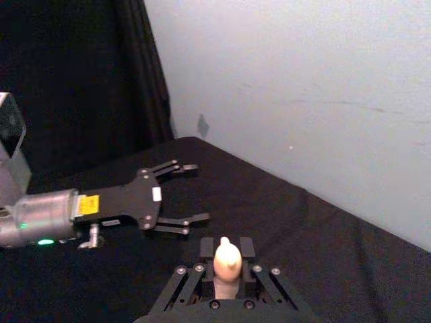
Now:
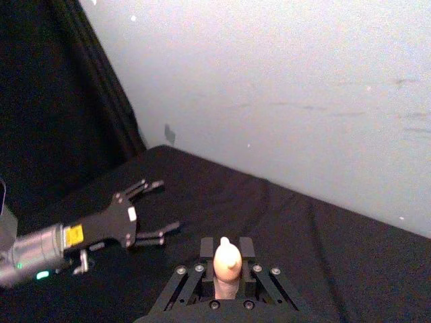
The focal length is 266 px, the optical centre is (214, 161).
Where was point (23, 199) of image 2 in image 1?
[45, 167]
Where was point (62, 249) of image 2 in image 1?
[73, 217]
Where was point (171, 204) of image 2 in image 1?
[194, 196]
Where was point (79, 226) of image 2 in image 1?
[96, 196]
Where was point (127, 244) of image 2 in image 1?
[146, 227]
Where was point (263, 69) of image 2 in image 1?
[329, 60]
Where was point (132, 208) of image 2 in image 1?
[157, 188]
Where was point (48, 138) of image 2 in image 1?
[80, 111]
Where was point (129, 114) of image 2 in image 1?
[164, 100]
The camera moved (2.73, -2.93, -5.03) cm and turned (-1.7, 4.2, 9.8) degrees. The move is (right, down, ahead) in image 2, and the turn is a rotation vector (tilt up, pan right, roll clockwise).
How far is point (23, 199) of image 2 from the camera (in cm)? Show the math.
Same point in image 1: (45, 167)
Lens distortion: small
Corrected for the turn = (45, 167) rotated by (1.7, -4.2, -9.8) degrees = (20, 191)
Disparity in y = 191 - 199 = -8 px, too small to triangulate
Estimated depth ≈ 80.8 cm
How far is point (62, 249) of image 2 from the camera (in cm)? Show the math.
Same point in image 1: (73, 217)
Lens distortion: small
Corrected for the turn = (73, 217) rotated by (1.7, -4.2, -9.8) degrees = (60, 237)
Disparity in y = 237 - 249 = -12 px
Pixels from centre = 237 - 161 = 76 px
Depth = (focal length × move down - pixels from centre × move ahead) / disparity = (266 × (-2.93) - 76 × (-5.03)) / (-12) = (-779.38 - (-382.28)) / (-12) = -397.1 / (-12) = 33.1 cm
